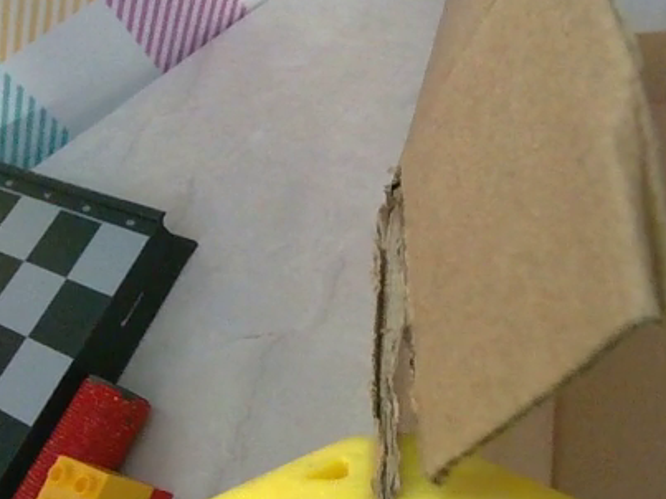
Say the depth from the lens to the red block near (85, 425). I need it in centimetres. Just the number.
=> 35.2
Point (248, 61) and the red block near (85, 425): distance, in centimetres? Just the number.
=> 28.9
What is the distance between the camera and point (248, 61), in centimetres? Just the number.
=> 50.4
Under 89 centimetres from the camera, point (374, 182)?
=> Yes.
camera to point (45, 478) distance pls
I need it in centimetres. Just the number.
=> 34.4
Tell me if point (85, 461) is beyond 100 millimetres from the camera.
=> Yes.
